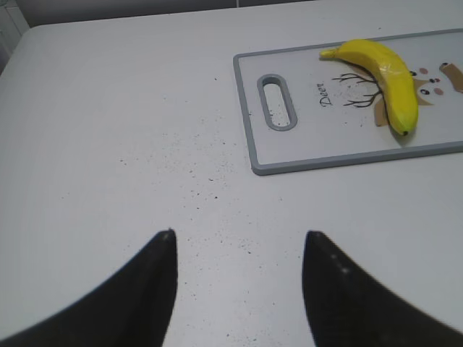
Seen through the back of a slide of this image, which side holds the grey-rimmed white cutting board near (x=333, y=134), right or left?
left
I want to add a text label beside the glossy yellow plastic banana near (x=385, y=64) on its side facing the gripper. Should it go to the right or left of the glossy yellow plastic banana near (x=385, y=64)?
left
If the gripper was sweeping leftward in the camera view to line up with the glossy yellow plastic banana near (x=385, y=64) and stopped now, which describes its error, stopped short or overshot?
overshot
